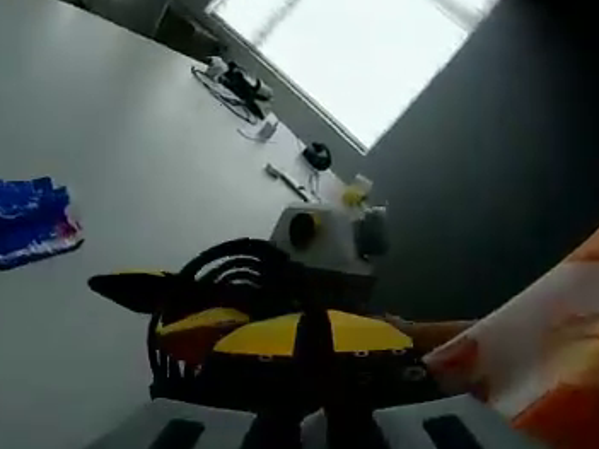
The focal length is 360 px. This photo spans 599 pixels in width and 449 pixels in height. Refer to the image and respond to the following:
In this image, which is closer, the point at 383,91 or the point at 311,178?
the point at 311,178

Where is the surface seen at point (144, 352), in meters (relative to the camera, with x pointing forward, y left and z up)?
(0.337, 0.160, -0.140)

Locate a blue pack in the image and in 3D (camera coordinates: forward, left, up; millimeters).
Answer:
(23, 219), at (298, 291, -11)

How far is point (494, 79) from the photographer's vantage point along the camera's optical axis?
1.912m

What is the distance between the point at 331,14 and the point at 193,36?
1.002m

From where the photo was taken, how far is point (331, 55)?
2.296 meters

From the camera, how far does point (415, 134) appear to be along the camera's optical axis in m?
2.139

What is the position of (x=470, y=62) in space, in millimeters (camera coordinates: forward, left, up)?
(1949, -1103, 1002)

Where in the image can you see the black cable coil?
(224, 275)

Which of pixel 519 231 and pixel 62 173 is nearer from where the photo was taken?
pixel 62 173

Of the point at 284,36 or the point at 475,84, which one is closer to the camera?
the point at 475,84

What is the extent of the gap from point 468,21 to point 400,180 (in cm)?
119.5

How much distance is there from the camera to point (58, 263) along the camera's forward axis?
326 mm

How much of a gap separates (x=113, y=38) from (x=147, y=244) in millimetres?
859

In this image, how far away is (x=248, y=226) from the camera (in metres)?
0.739

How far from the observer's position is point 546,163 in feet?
6.121

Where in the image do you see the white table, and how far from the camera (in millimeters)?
(99,144), 535 millimeters

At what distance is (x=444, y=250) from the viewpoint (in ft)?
7.156

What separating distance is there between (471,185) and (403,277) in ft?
2.428

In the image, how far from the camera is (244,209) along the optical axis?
0.791 metres
